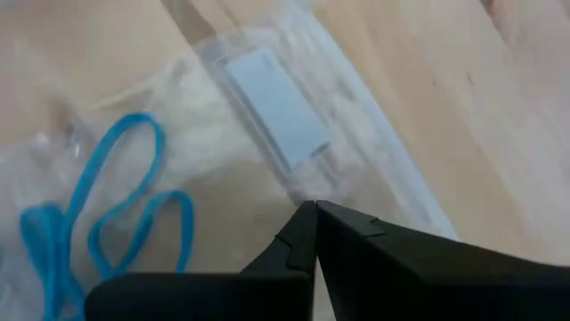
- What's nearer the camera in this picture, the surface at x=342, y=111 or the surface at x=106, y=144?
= surface at x=106, y=144
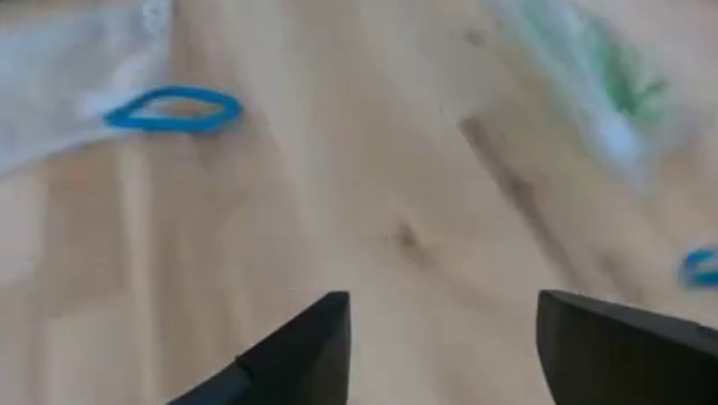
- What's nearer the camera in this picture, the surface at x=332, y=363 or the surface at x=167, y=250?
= surface at x=332, y=363
